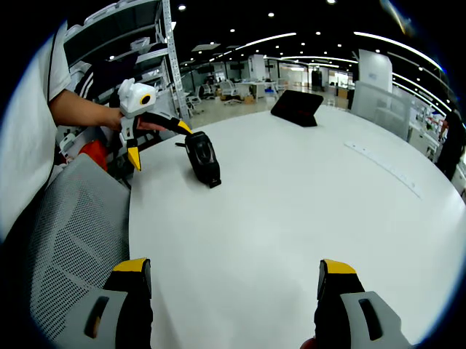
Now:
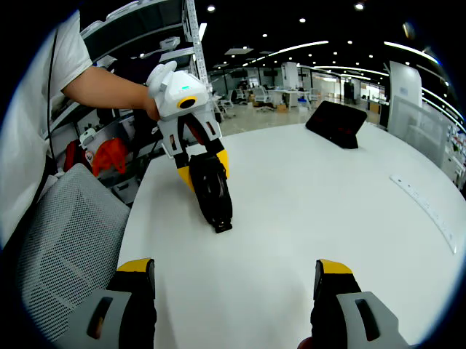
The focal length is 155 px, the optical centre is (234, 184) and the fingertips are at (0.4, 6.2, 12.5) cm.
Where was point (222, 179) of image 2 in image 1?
[211, 148]
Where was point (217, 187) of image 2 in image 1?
[208, 153]
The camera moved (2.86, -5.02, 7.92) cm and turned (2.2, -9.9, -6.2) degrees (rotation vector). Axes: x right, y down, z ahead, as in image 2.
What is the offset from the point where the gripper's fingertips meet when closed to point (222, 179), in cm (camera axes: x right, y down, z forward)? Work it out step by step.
Match in image 1: (211, 148)
Lens distortion: too large to triangulate
Depth by eye: about 19.8 cm
Right of the camera = (x - centre x) * depth / focal length = (222 - 234) * 19.8 / 155 = -1.5 cm
Down from the camera = (y - centre y) * depth / focal length = (179 - 184) * 19.8 / 155 = -0.6 cm
Offset = (right, down, depth) - fingertips = (-1.5, -0.6, 19.8) - (0.4, 6.2, 12.5) = (-1.9, -6.8, 7.3) cm
Would the fingertips close on that exact spot? no
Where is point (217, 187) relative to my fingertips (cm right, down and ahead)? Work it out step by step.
Match in image 1: (208, 153)
Lens distortion: small
Corrected for the turn = (208, 153) rotated by (-2.2, 9.9, 6.2) degrees = (238, 158)
Shift in y = 158 - 187 = -29 px
Pixels from centre = 158 - 184 = -26 px
Depth = (focal length * move down - pixels from centre * move ahead) / shift = (155 * (-5.02) - (-26) * 7.92) / (-29) = (-778.1 - (-205.92)) / (-29) = -572.18 / (-29) = 19.7 cm
Right of the camera = (x - centre x) * depth / focal length = (217 - 234) * 19.7 / 155 = -2.2 cm
Down from the camera = (y - centre y) * depth / focal length = (187 - 184) * 19.7 / 155 = 0.4 cm
Offset = (right, down, depth) - fingertips = (-2.2, 0.4, 19.7) - (0.4, 6.2, 12.5) = (-2.6, -5.8, 7.2) cm
Would the fingertips close on that exact spot? no
